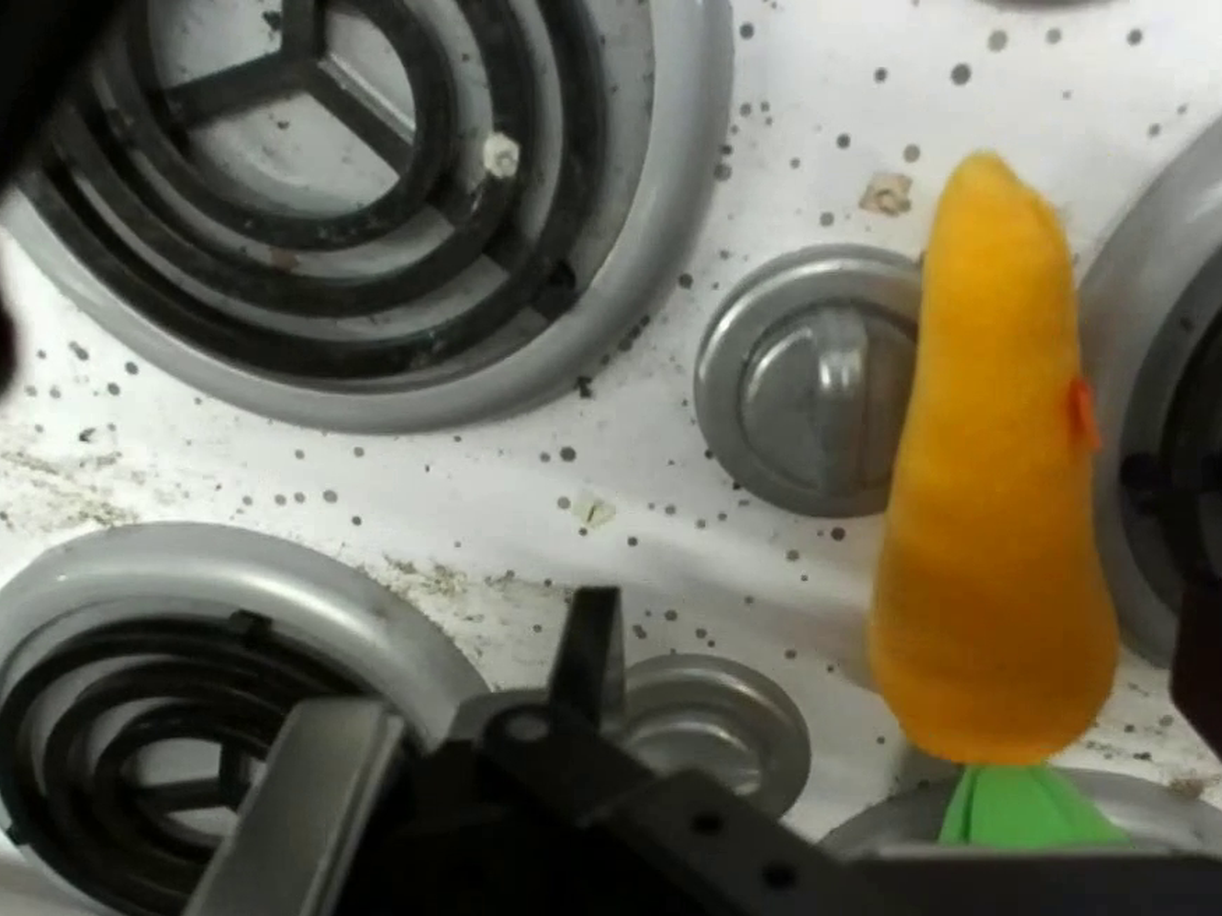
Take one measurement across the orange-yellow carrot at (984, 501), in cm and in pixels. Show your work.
True size ≈ 3.3 cm
Edge pixels: (887, 503), (1092, 500)
Apparent size = sqrt((1092 - 887)^2 + (503 - 500)^2) = 205 px
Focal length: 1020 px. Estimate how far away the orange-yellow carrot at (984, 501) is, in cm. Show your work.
Distance from the camera = focal length * true size / apparent size = 1020 * 3.3 / 205 = 16.4 cm
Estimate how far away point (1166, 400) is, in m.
0.178
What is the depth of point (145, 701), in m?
0.234
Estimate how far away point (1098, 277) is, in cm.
17.6
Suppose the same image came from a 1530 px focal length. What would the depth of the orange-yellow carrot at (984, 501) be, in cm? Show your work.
Distance from the camera = focal length * true size / apparent size = 1530 * 3.3 / 205 = 24.6 cm
